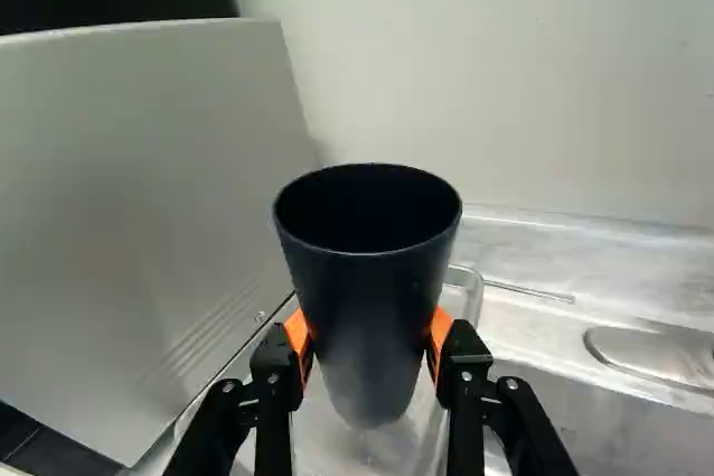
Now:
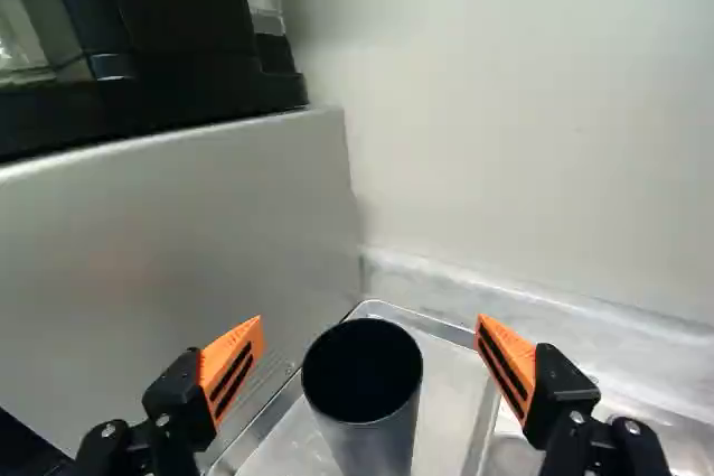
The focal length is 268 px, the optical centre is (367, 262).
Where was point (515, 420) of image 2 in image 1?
[492, 342]
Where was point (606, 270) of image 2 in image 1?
[579, 181]
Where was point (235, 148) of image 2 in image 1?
[148, 49]
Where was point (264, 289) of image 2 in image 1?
[214, 224]
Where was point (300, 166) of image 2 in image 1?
[237, 83]
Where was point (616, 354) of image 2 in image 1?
[592, 270]
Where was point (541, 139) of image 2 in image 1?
[502, 36]
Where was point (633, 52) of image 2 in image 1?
out of view
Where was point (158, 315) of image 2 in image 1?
[81, 239]
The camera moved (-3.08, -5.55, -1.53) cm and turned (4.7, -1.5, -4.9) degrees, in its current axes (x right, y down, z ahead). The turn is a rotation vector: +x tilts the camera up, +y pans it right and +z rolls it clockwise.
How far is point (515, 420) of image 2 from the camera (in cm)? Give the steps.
In image 1: (492, 342)
Lens distortion: small
Corrected for the turn = (492, 342) rotated by (-4.7, 1.5, 4.9) degrees = (496, 379)
Shift in y = 379 - 420 = -41 px
Pixels from centre = 379 - 262 = 117 px
Depth = (focal length × move down - pixels from centre × move ahead) / shift = (268 × (-5.55) - 117 × (-1.53)) / (-41) = (-1487.4 - (-179.01)) / (-41) = -1308.39 / (-41) = 31.9 cm
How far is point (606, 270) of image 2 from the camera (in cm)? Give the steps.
In image 1: (579, 181)
Lens distortion: small
Corrected for the turn = (579, 181) rotated by (-4.7, 1.5, 4.9) degrees = (592, 222)
Shift in y = 222 - 270 = -48 px
Pixels from centre = 222 - 262 = -40 px
Depth = (focal length × move down - pixels from centre × move ahead) / shift = (268 × (-5.55) - (-40) × (-1.53)) / (-48) = (-1487.4 - 61.2) / (-48) = -1548.6 / (-48) = 32.3 cm
